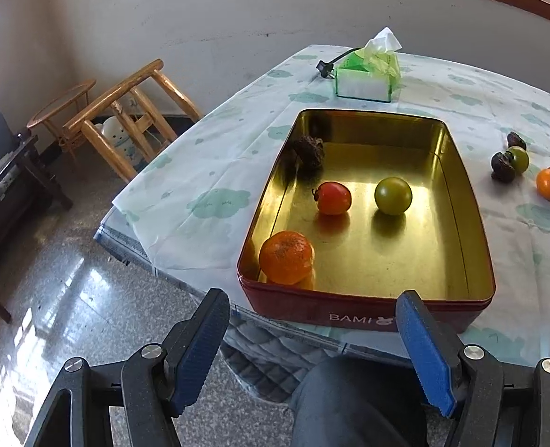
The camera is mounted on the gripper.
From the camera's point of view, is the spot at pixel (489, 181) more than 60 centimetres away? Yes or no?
No.
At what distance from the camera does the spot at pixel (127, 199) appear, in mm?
Approximately 335 millimetres.
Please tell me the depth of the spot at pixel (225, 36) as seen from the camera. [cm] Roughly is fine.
Approximately 114 centimetres.
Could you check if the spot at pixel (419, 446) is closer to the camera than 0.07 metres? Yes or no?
No.
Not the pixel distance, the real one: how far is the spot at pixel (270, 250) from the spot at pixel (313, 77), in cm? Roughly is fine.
Approximately 45 centimetres.
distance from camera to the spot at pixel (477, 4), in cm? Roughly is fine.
Approximately 60 centimetres.
